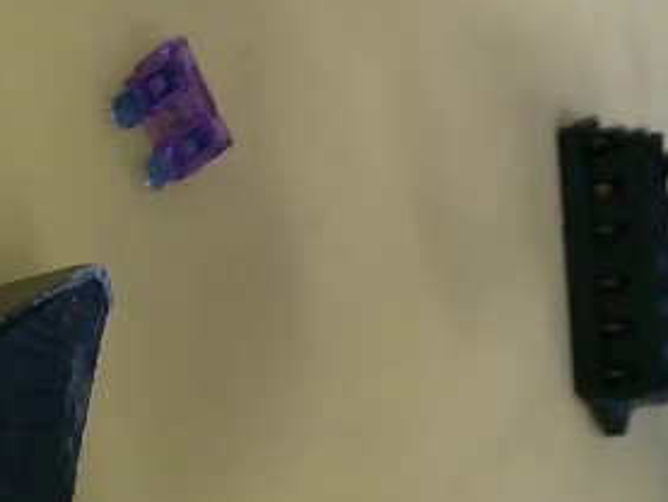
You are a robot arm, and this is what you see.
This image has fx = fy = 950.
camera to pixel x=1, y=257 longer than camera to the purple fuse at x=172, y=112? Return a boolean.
False
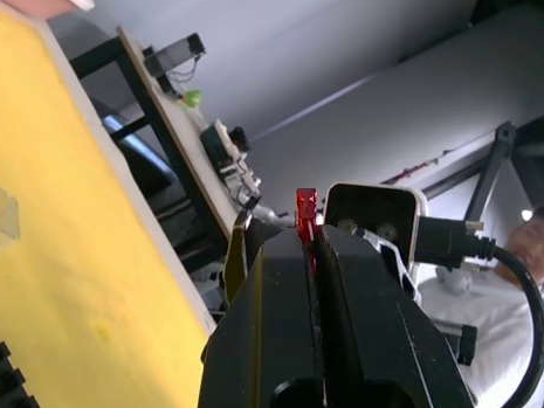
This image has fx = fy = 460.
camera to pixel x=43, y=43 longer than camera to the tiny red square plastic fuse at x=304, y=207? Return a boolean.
True
